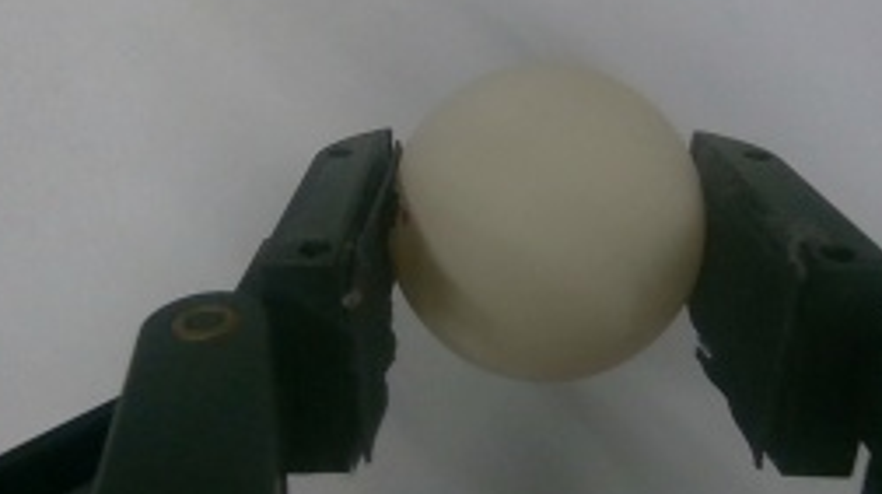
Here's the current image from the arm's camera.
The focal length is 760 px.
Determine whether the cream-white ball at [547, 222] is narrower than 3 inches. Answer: Yep.
